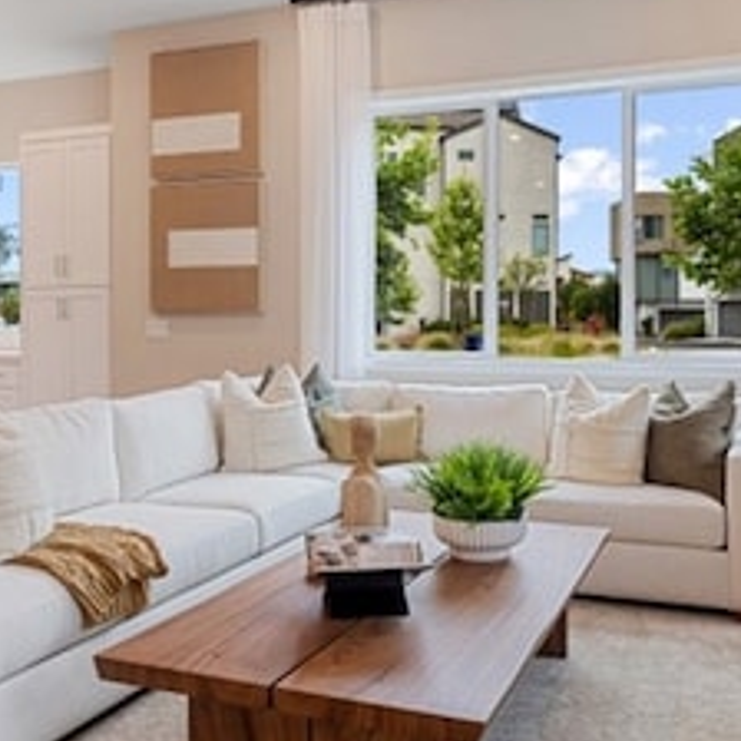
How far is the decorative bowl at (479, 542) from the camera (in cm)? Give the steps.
Edge pixels: (433, 528), (525, 532)
Real span: about 26.6 cm
Span in the image = sqrt((525 - 433)^2 + (532 - 528)^2) = 92 px
Focal length: about 920 px
Distance from the camera = focal length * real span / span in the image = 920 * 26.6 / 92 = 266.0 cm
